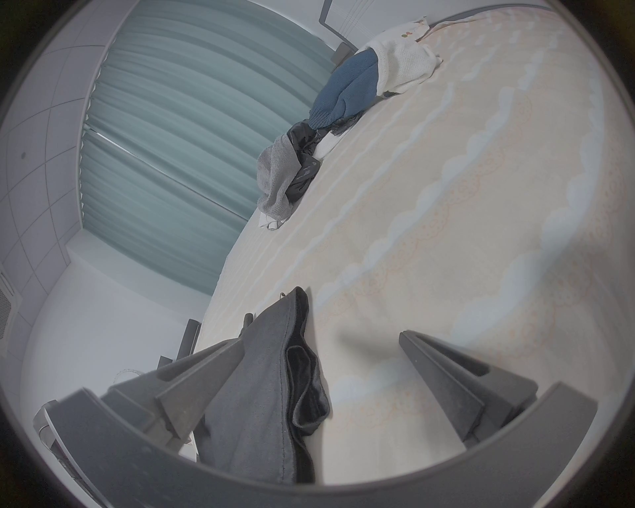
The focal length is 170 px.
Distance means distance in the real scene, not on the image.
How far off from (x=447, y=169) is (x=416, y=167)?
1.21 inches

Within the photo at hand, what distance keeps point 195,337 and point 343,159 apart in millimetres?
2732

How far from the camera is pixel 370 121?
9.75 inches

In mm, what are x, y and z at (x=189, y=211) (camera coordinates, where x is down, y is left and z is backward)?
(-449, 1340, -1511)

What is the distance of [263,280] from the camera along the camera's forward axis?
0.302 meters

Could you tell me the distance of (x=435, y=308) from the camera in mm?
72

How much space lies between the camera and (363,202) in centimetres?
16.2

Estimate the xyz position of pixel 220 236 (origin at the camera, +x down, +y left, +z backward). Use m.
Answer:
(-0.201, 1.084, -1.753)

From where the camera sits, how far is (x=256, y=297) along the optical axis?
0.295m

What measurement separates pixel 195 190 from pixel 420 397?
1.941 metres

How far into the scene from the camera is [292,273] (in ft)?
0.718

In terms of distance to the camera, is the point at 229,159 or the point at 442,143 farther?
the point at 229,159

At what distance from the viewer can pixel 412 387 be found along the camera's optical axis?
0.203ft

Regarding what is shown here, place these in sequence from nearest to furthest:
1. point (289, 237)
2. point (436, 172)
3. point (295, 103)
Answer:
point (436, 172) < point (289, 237) < point (295, 103)

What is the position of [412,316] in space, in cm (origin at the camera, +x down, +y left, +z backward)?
(3.2, -5.0, -8.1)

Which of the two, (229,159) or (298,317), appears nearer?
(298,317)

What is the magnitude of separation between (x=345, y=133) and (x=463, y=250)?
1.219 ft

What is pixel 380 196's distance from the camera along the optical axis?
0.476ft

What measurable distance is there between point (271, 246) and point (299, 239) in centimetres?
13.2

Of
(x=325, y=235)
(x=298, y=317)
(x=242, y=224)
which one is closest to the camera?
(x=298, y=317)

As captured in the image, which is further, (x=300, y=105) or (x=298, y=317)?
(x=300, y=105)

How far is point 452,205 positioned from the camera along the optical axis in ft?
0.279

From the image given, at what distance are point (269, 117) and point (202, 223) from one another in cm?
125.3
